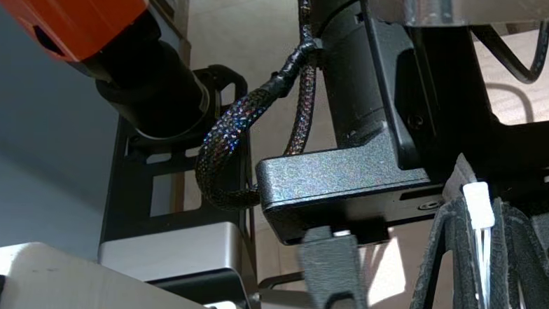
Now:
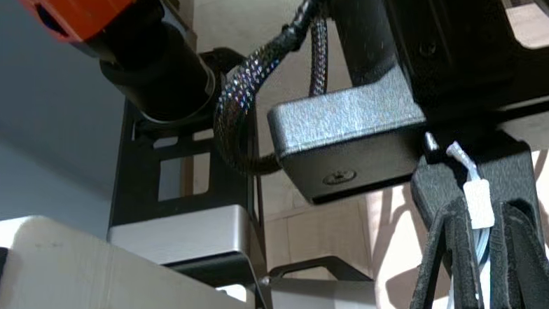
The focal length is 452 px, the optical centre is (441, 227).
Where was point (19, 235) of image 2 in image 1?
[17, 262]
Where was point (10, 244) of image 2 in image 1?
[8, 271]
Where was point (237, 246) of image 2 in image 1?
[228, 264]
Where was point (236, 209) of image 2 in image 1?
[228, 226]
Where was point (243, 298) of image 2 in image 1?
out of view
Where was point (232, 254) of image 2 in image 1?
[223, 271]
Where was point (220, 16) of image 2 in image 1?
[214, 25]
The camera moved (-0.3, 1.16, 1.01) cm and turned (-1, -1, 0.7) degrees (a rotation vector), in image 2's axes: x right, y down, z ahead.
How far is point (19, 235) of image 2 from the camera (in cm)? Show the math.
Same point in image 1: (17, 262)
Lens distortion: too large to triangulate
Estimated depth ≈ 20.6 cm
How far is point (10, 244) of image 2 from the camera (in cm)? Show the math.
Same point in image 1: (8, 271)
Lens distortion: too large to triangulate
Estimated depth ≈ 20.1 cm
